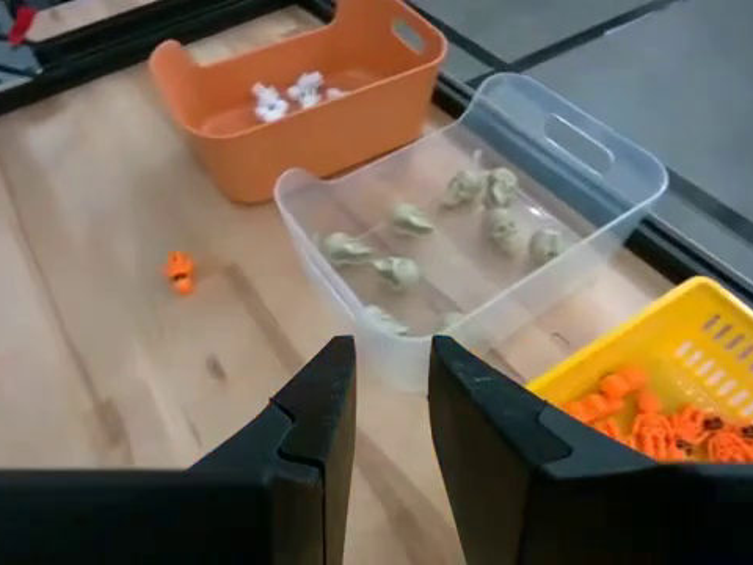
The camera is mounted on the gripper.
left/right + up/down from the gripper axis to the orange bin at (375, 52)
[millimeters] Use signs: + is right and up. [9, 87]
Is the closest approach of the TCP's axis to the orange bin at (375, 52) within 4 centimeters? no
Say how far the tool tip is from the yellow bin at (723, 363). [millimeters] 253
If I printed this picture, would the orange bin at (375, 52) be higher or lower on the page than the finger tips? higher
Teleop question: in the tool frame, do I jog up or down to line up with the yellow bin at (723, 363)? down
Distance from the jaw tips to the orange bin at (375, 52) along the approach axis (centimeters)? 40.5
